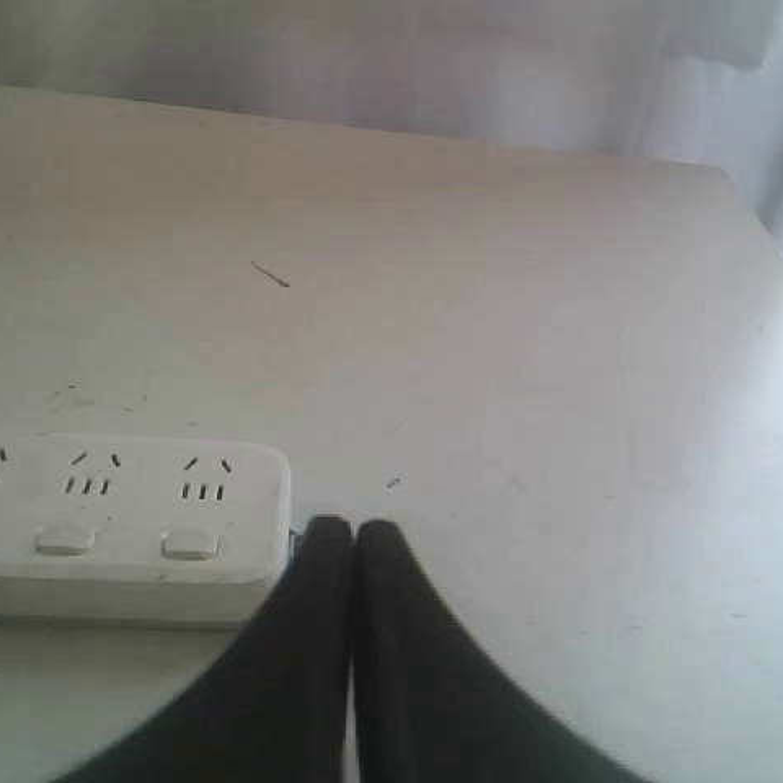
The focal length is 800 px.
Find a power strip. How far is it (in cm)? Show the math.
Location: (20, 553)
Edge pixels: (55, 618), (63, 434)
Apparent span = √((63 - 55)² + (618 - 434)²) = 184 px
Real span ≈ 6.7 cm
Distance = focal length × real span / apparent span = 800 × 6.7 / 184 = 29.1 cm
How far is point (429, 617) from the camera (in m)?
0.09
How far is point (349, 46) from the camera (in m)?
0.75
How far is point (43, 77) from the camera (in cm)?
79.3
